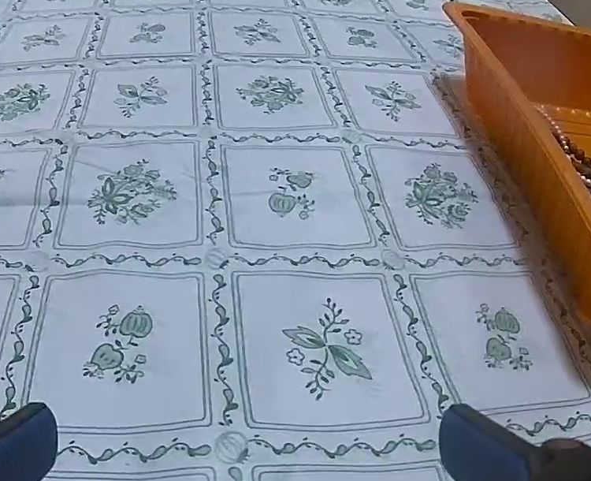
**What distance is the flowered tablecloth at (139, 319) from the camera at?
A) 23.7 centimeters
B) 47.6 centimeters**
A

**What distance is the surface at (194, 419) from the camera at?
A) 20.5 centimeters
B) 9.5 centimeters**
A

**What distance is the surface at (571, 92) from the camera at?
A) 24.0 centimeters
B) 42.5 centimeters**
B

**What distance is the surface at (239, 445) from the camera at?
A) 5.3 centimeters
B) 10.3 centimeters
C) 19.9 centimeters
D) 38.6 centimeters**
C

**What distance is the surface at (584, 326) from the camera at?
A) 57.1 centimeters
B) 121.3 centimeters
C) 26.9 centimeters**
C

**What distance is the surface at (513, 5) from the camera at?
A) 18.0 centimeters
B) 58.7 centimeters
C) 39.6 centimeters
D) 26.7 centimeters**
B

